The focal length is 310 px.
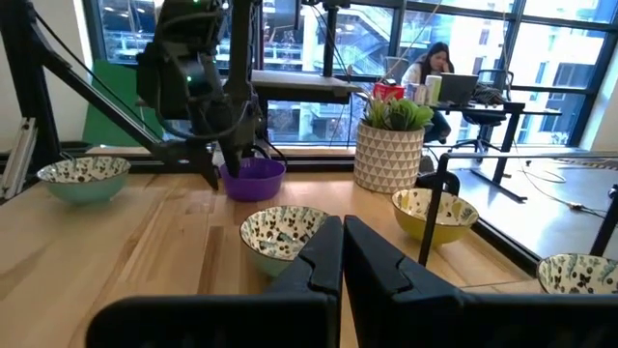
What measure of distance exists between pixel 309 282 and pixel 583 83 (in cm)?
527.4

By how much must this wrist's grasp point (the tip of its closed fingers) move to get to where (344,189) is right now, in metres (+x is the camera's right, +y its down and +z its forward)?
(0.049, 0.011, 0.516)

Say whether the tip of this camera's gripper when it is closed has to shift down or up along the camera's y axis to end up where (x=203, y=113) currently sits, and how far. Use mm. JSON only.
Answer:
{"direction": "up", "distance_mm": 99}

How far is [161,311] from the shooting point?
0.035 metres

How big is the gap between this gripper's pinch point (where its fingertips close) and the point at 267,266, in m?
0.234

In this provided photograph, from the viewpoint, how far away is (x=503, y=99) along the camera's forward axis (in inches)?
109.62

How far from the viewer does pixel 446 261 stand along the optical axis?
422mm

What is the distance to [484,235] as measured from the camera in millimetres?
480

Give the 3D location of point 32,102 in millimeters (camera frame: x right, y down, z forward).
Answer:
(-494, -126, 541)

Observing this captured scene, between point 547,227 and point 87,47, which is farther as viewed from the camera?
point 87,47

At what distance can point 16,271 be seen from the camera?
1.131 feet

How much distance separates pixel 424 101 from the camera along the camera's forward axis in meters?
2.338

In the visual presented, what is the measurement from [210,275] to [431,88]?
2.329 metres

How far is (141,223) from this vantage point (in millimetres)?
456

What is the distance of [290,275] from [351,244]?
0.98 inches

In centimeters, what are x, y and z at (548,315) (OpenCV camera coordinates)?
(2.6, 1.6, 3.5)

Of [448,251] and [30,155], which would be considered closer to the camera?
[448,251]

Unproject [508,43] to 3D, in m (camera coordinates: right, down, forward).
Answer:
(2.268, -1.534, 3.620)

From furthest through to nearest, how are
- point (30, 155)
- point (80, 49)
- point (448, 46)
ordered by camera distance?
point (448, 46) → point (80, 49) → point (30, 155)

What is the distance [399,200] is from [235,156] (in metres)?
0.267

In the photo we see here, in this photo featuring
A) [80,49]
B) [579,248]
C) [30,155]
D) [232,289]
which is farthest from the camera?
[80,49]

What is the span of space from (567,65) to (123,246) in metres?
4.993

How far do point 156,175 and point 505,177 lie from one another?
3.585 meters

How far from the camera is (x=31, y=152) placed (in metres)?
0.537

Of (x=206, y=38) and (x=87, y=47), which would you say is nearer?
(x=206, y=38)

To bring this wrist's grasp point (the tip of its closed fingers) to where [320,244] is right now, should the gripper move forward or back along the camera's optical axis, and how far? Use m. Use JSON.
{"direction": "back", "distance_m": 0.029}

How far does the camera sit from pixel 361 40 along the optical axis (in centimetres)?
340.4
